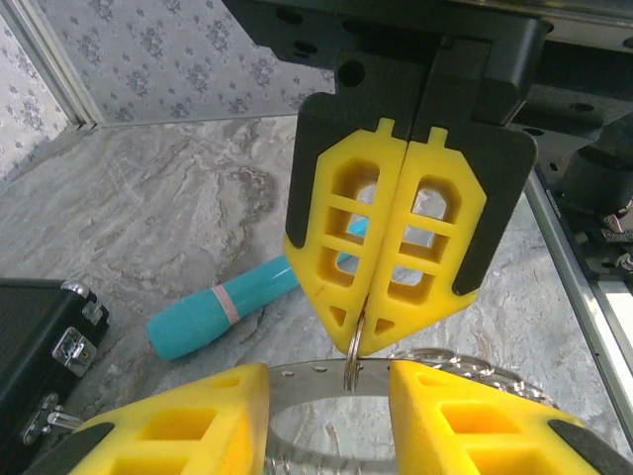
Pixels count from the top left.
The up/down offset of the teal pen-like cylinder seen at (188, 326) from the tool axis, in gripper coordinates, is 0.13 metres down.
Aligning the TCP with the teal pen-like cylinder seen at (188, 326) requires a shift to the left.
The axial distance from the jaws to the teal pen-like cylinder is 0.18 metres.
